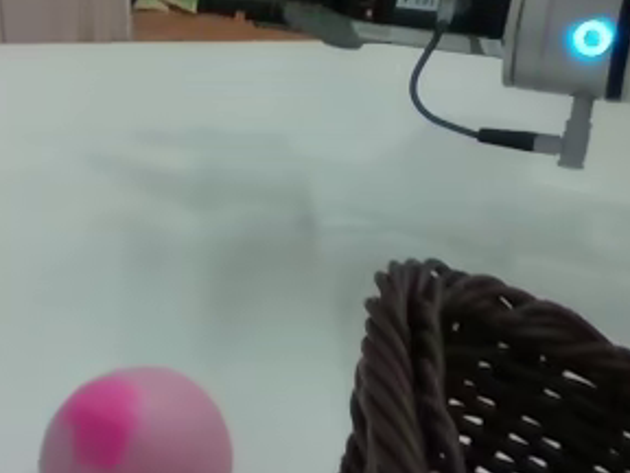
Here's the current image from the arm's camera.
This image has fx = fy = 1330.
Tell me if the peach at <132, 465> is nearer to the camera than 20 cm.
nope

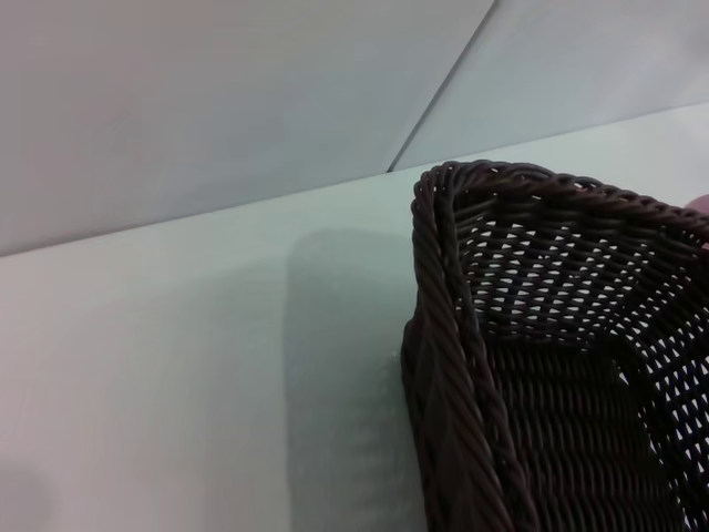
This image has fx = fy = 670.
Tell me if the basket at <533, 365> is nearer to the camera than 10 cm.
nope

